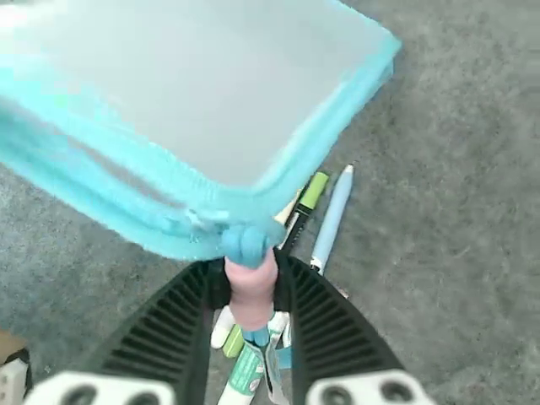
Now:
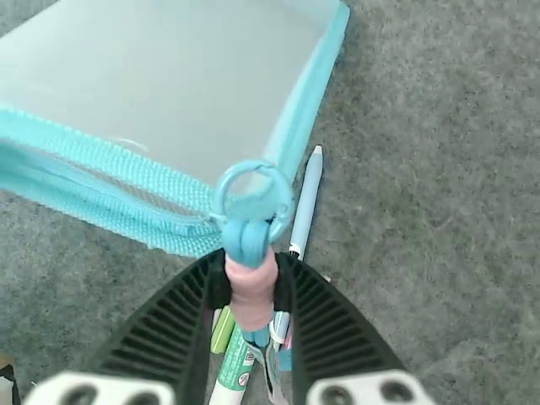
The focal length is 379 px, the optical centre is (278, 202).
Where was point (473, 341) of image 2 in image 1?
[477, 368]
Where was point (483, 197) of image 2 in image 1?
[501, 231]
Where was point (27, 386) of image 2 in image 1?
[41, 371]
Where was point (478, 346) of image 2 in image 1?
[482, 373]
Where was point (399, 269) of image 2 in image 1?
[413, 292]
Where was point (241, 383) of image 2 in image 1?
[252, 388]
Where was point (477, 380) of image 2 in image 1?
[475, 404]
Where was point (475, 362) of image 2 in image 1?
[476, 388]
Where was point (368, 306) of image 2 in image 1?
[380, 324]
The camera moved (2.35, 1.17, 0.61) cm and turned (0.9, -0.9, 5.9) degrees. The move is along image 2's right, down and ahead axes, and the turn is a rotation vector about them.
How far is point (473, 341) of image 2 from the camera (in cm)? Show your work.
In image 1: (477, 368)
Lens distortion: small
Corrected for the turn = (477, 368) rotated by (-0.9, 0.9, -5.9) degrees = (503, 355)
Disparity in x = 503 - 473 = 30 px
Pixels from centre = 503 - 278 = 225 px
Depth = (focal length * move right - pixels from centre * move ahead) / disparity = (379 * 2.35 - 225 * 0.61) / 30 = (890.65 - 137.25) / 30 = 753.4 / 30 = 25.1 cm
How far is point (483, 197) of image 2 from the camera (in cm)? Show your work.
In image 1: (501, 231)
Lens distortion: small
Corrected for the turn = (501, 231) rotated by (-0.9, 0.9, -5.9) degrees = (511, 214)
Disparity in x = 511 - 483 = 28 px
Pixels from centre = 511 - 278 = 233 px
Depth = (focal length * move right - pixels from centre * move ahead) / disparity = (379 * 2.35 - 233 * 0.61) / 28 = (890.65 - 142.13) / 28 = 748.52 / 28 = 26.7 cm
